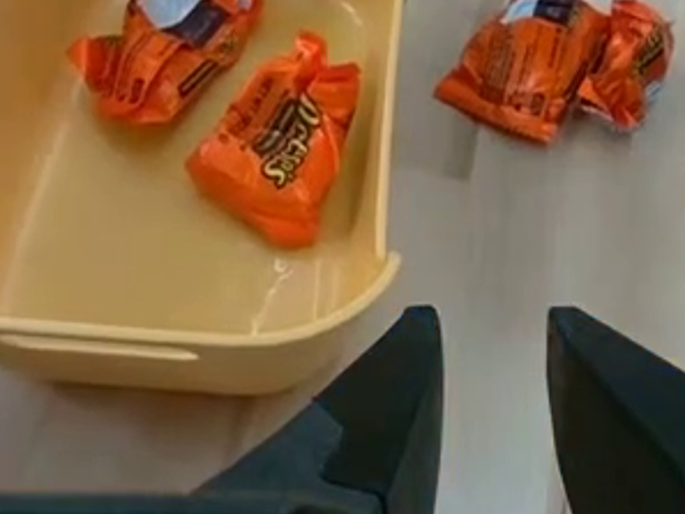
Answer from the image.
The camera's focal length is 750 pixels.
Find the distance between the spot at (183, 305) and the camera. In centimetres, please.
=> Estimated at 25.7 centimetres.
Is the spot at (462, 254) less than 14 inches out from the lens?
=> Yep.
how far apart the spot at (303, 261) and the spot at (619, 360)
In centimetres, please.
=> Roughly 18.7 centimetres.
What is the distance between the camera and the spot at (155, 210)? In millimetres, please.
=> Depth: 273 millimetres.
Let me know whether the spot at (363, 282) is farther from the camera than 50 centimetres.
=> Nope.
